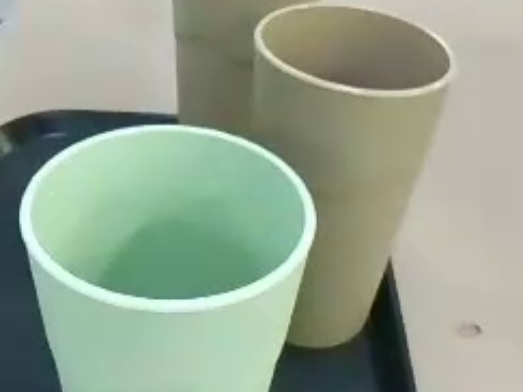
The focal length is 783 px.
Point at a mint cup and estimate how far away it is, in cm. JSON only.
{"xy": [171, 335], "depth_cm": 20.6}
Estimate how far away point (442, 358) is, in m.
0.413
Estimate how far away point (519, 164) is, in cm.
55.9
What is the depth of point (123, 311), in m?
0.199
